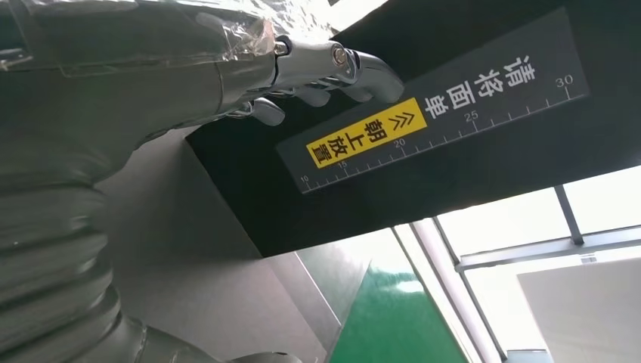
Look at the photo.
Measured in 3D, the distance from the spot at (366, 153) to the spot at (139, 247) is 19 centimeters.
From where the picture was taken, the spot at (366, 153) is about 24 centimeters away.
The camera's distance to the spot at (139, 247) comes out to 25 centimeters.
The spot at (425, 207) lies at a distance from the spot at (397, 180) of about 3 centimeters.
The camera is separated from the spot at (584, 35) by 16 centimeters.
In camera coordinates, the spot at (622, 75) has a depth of 16 centimeters.
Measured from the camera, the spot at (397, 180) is 23 centimeters away.
